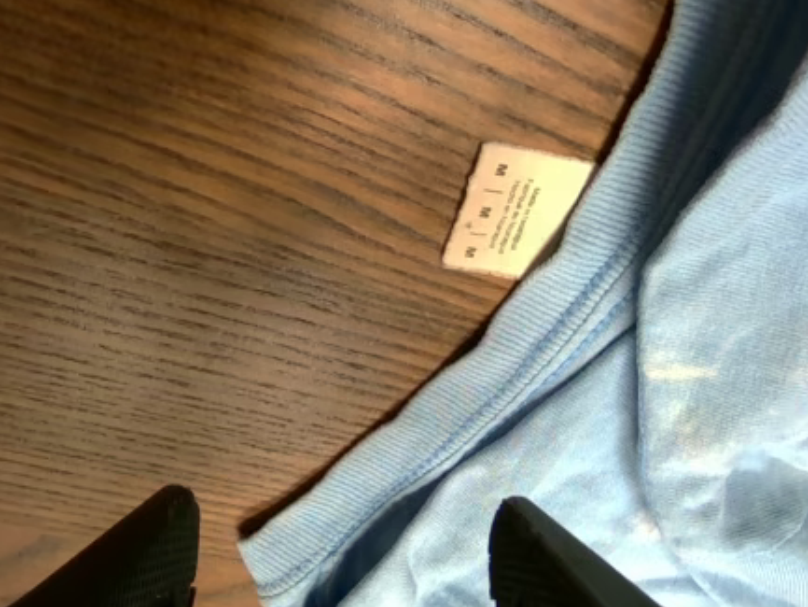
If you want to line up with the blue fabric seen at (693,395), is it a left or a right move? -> Right
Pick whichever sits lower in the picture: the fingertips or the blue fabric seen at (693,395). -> The fingertips
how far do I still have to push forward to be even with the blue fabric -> Around 5.1 cm
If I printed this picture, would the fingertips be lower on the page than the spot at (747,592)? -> No
